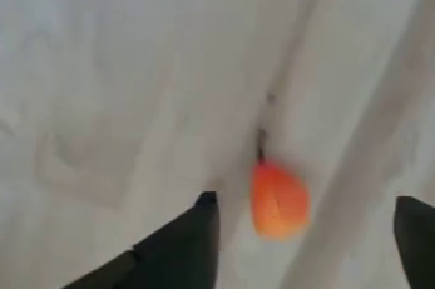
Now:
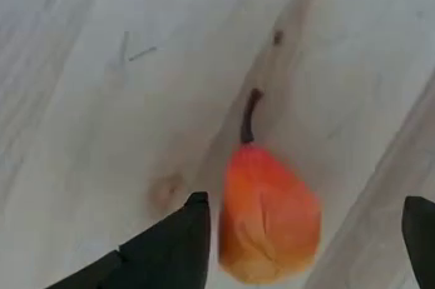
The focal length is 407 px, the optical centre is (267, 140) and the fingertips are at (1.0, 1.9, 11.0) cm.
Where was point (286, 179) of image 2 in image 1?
[284, 179]
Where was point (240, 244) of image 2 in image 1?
[265, 218]
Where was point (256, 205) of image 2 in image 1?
[271, 196]
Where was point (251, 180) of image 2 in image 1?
[267, 183]
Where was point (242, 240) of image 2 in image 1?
[266, 216]
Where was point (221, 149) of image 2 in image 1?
[244, 163]
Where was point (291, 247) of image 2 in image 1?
[293, 215]
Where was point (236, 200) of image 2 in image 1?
[260, 194]
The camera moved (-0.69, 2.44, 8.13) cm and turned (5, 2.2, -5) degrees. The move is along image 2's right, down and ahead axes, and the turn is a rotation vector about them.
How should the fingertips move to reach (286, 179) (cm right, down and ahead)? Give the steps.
In image 1: (284, 179)
Lens distortion: small
Corrected for the turn = (284, 179) rotated by (-5, -2.2, 5) degrees = (263, 216)
Disparity in y = 216 − 179 = 37 px
Pixels from centre = 216 − 140 = 76 px
Depth = (focal length × move down − pixels from centre × move ahead) / disparity = (407 × 2.44 − 76 × 8.13) / 37 = (993.08 − 617.88) / 37 = 375.2 / 37 = 10.1 cm
Right of the camera = (x − centre x) × depth / focal length = (286 − 267) × 10.1 / 407 = 0.5 cm
Down from the camera = (y − centre y) × depth / focal length = (179 − 140) × 10.1 / 407 = 1.0 cm
From the fingertips = (right, down, depth) − fingertips = (0.5, 1.0, 10.1) − (1.0, 1.9, 11.0) = (-0.5, -0.9, -0.9) cm
If I closed now, would that point be between the fingertips? maybe
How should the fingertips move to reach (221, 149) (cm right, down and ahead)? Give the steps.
In image 1: (244, 163)
Lens distortion: small
Corrected for the turn = (244, 163) rotated by (-5, -2.2, 5) degrees = (225, 196)
Disparity in y = 196 − 149 = 47 px
Pixels from centre = 196 − 140 = 56 px
Depth = (focal length × move down − pixels from centre × move ahead) / disparity = (407 × 2.44 − 56 × 8.13) / 47 = (993.08 − 455.28) / 47 = 537.8 / 47 = 11.4 cm
Right of the camera = (x − centre x) × depth / focal length = (221 − 267) × 11.4 / 407 = -1.3 cm
Down from the camera = (y − centre y) × depth / focal length = (149 − 140) × 11.4 / 407 = 0.3 cm
From the fingertips = (right, down, depth) − fingertips = (-1.3, 0.3, 11.4) − (1.0, 1.9, 11.0) = (-2.3, -1.6, 0.4) cm
If I closed now, would that point be between the fingertips? maybe
